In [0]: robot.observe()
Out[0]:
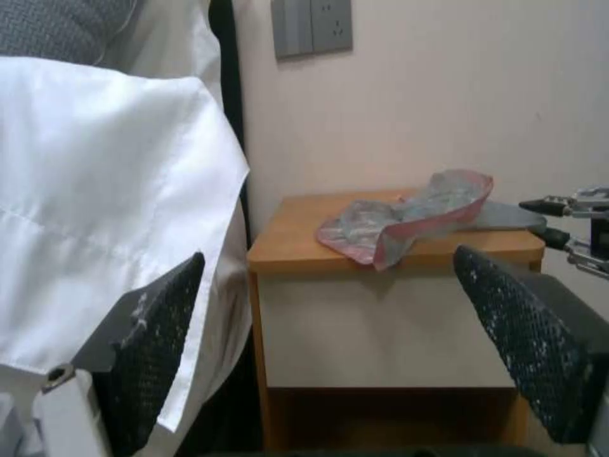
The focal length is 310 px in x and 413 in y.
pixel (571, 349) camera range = 3 in
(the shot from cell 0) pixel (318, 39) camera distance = 26 in
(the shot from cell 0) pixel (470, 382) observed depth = 18 in
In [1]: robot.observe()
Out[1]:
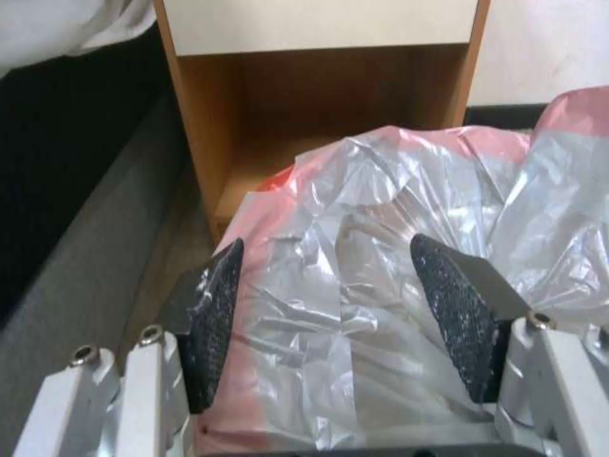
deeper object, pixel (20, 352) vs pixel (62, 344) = pixel (62, 344)
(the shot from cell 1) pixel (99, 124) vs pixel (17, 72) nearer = pixel (17, 72)
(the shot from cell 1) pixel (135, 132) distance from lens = 21 in
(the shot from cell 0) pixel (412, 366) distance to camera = 18 in
